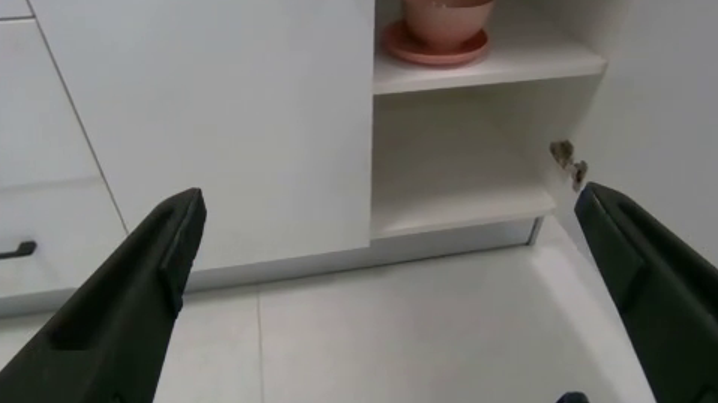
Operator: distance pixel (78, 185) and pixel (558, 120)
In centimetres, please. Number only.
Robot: 77.6
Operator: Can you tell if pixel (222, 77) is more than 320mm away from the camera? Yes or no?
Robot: yes
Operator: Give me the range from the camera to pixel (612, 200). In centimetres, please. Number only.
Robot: 11.8
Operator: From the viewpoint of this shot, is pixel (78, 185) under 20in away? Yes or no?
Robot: no
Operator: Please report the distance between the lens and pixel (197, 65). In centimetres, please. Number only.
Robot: 61.8
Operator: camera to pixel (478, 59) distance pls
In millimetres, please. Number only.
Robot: 763
